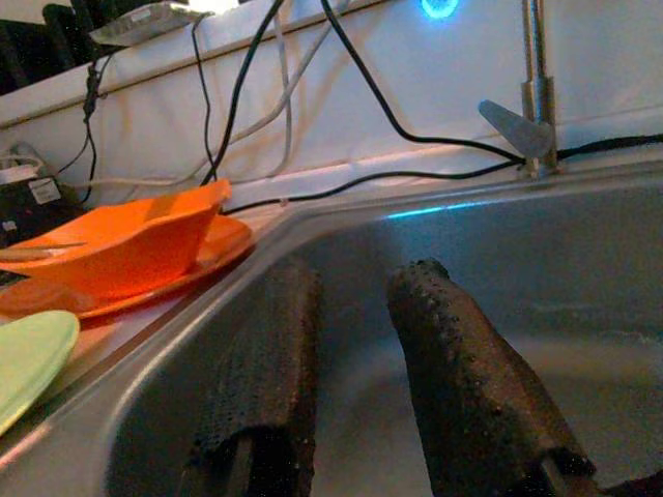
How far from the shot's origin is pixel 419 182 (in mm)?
480

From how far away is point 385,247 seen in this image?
0.42 metres

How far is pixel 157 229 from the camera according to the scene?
292 mm

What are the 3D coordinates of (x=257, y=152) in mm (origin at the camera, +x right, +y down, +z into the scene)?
(-98, -118, 546)

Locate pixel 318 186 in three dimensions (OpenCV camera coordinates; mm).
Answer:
(-17, -71, 530)

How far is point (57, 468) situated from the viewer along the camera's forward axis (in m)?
0.17

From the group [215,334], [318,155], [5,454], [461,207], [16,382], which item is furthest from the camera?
[318,155]

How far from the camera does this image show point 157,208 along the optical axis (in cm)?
44.0

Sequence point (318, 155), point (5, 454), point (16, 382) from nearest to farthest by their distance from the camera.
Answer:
point (5, 454), point (16, 382), point (318, 155)

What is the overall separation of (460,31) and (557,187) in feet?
0.61

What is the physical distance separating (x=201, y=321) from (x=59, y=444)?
114 millimetres

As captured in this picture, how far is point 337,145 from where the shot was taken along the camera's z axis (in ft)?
1.68

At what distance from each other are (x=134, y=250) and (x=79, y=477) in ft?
0.54

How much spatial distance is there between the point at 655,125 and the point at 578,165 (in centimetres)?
7.9

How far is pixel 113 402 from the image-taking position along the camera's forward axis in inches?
8.04

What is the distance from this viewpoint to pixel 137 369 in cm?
23.2

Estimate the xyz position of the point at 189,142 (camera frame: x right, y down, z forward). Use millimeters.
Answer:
(-196, -138, 568)

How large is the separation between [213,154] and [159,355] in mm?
365

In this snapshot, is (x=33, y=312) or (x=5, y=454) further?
(x=33, y=312)

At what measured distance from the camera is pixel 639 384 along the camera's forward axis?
1.171ft

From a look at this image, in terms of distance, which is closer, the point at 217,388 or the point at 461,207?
the point at 217,388

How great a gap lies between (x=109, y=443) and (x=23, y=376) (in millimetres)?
91

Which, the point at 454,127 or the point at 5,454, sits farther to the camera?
the point at 454,127
